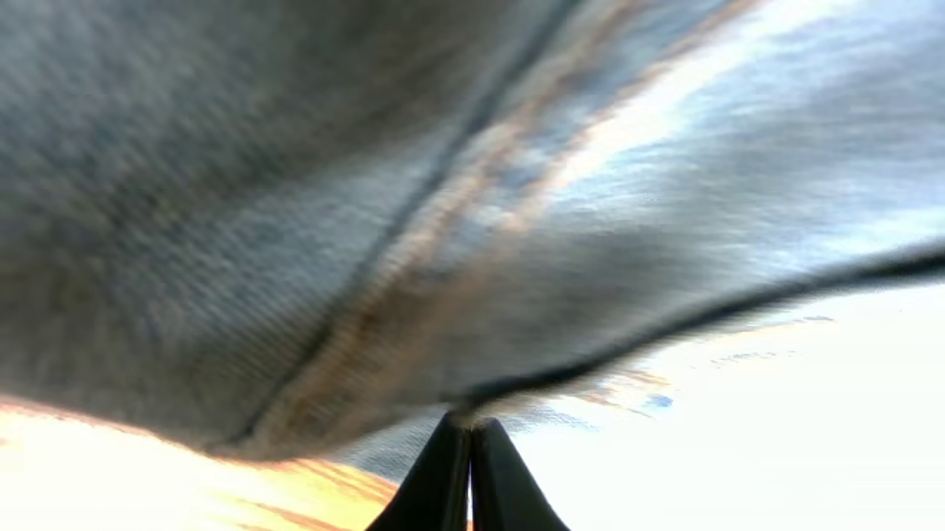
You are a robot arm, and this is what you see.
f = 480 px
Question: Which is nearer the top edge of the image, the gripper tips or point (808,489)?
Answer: the gripper tips

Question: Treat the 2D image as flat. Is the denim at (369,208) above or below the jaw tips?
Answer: above

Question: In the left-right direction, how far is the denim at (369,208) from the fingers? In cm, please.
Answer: left: 2 centimeters

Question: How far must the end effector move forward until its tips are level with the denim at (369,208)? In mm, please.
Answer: 14 millimeters

